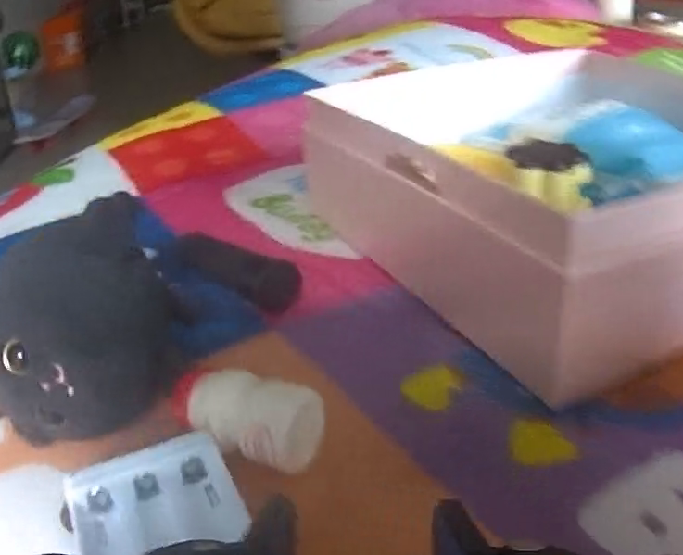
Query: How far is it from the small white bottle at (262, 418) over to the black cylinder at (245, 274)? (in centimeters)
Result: The direct distance between the small white bottle at (262, 418) and the black cylinder at (245, 274) works out to 10.1 centimetres.
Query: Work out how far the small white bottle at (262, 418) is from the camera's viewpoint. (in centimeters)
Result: The small white bottle at (262, 418) has a depth from the camera of 20.4 centimetres.
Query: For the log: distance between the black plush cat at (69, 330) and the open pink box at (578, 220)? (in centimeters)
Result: distance from the black plush cat at (69, 330) to the open pink box at (578, 220) is roughly 14.9 centimetres
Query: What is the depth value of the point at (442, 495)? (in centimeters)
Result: The z-distance from the camera to the point at (442, 495) is 19.2 centimetres.
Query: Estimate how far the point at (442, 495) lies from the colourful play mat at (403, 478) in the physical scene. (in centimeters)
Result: A straight line from the colourful play mat at (403, 478) to the point at (442, 495) would be 1.3 centimetres long.
